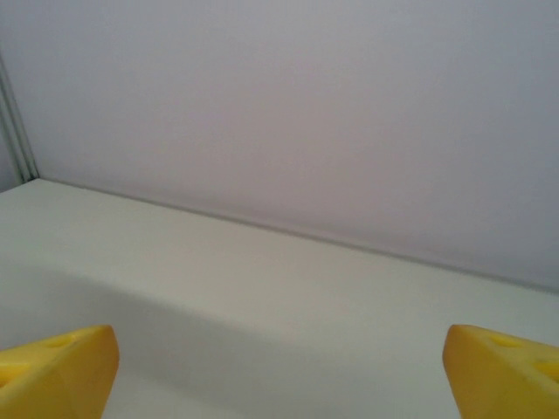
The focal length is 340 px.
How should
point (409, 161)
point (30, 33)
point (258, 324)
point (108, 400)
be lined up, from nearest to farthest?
point (108, 400)
point (258, 324)
point (409, 161)
point (30, 33)

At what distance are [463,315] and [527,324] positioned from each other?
8.4 cm

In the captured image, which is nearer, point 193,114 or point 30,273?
point 30,273

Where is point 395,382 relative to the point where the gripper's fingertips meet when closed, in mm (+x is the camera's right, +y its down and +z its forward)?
(127, 159, 287)

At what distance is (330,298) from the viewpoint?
49.5cm

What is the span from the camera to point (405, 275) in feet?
1.789

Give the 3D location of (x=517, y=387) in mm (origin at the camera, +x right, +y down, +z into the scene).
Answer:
(47, 35, 67)

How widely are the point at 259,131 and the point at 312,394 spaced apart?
430 millimetres

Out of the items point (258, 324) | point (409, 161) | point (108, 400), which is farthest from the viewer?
point (409, 161)

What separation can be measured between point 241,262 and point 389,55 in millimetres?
386

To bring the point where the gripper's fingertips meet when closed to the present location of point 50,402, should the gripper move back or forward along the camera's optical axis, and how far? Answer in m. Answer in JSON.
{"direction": "back", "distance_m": 0.026}

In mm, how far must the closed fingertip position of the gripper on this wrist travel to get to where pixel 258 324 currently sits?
373

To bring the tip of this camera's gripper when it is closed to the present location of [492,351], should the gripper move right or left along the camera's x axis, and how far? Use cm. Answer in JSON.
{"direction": "right", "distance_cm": 4.6}

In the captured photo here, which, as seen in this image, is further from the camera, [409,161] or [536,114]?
[409,161]

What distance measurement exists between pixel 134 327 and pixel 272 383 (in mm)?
191

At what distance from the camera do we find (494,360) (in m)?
0.074

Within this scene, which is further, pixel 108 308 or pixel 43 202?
pixel 43 202

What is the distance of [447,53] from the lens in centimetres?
46.7

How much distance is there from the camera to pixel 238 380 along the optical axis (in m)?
0.376

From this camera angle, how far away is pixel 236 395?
360mm

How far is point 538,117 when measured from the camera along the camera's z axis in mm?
469

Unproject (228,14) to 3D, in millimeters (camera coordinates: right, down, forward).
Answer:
(-83, -308, 535)

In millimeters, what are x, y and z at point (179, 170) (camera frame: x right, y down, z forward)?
(-216, -82, 724)

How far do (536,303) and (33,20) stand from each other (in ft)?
3.321

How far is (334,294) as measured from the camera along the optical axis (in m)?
0.501

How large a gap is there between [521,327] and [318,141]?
404mm

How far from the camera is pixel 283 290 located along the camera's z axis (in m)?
0.506
